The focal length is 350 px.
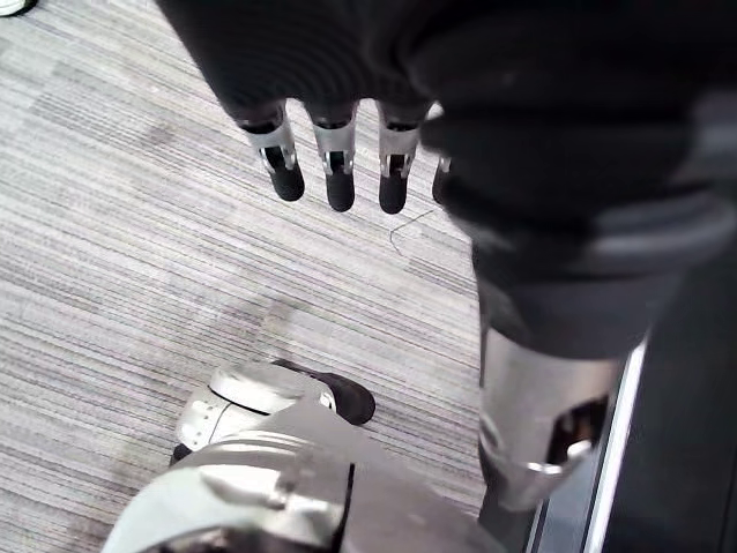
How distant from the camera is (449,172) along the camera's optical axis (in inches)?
2.73

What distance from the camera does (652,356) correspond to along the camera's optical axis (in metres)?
0.50

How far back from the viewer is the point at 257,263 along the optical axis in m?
0.58

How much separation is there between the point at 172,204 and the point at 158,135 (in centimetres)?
12.0

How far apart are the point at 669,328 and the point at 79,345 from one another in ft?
2.88

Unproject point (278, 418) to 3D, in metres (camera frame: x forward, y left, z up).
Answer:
(0.241, 0.062, -0.098)

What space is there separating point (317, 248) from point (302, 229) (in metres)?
0.04

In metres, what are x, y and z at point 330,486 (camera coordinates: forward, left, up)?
(0.147, 0.016, -0.089)

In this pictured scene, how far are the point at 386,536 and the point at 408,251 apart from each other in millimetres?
533

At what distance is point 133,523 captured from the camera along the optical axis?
0.447ft

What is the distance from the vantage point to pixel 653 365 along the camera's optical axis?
49.8cm

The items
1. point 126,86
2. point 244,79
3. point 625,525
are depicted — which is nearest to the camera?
point 244,79

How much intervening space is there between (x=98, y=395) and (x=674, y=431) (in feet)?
2.74

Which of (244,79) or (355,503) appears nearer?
(244,79)

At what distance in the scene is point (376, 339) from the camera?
23.23 inches

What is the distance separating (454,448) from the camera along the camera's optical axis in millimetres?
574

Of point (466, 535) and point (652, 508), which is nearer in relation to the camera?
point (466, 535)

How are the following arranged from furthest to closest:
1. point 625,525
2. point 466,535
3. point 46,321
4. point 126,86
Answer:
point 126,86 > point 46,321 > point 625,525 > point 466,535

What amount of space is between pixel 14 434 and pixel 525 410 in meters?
0.70

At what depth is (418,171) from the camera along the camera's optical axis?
0.67 meters

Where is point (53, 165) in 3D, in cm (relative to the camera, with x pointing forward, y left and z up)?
(56.3, 49.0, 17.2)

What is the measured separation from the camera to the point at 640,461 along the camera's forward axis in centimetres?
47.1

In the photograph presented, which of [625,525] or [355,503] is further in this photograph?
[625,525]
